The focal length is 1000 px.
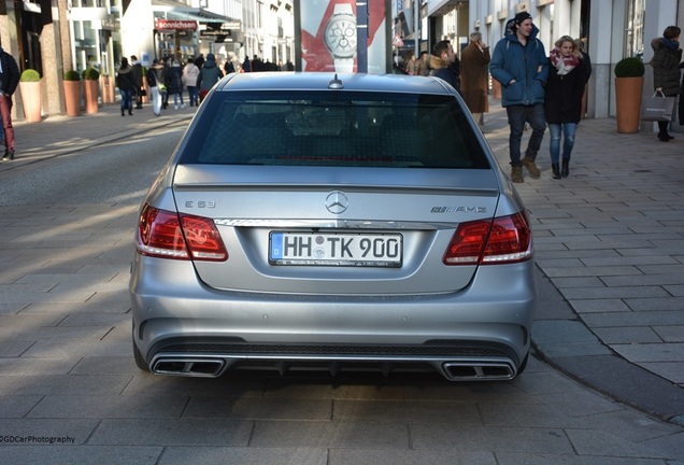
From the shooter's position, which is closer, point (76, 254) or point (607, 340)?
point (607, 340)

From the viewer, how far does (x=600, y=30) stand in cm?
2344

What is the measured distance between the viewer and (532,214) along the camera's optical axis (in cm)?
979

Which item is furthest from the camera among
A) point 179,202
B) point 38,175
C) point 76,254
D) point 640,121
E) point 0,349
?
point 640,121

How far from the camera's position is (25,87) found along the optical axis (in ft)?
83.2

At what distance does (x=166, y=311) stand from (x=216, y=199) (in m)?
0.49

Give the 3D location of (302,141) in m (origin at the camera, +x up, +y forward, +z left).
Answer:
(0.40, 4.38, 0.17)

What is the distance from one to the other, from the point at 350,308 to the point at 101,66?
3651cm

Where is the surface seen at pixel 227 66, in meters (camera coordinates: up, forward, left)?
(6.74, 40.50, 4.65)

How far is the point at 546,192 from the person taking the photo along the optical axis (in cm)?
1141

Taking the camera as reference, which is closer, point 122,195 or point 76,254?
point 76,254

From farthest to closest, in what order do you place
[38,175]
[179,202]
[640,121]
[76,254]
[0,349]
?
[640,121] > [38,175] > [76,254] > [0,349] > [179,202]

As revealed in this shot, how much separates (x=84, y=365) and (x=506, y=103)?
7546 mm

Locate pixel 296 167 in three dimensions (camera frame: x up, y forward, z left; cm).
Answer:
(27, 415, 19)

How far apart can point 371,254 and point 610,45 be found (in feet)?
68.7

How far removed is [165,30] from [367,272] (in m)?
46.1

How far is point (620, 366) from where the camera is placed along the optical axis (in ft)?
16.3

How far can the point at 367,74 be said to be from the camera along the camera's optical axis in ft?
17.5

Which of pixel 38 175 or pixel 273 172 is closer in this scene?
pixel 273 172

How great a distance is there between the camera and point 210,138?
445 centimetres

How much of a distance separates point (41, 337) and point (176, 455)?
2.06 meters

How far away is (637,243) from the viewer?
8.12 m

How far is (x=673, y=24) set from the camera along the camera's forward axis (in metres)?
18.7
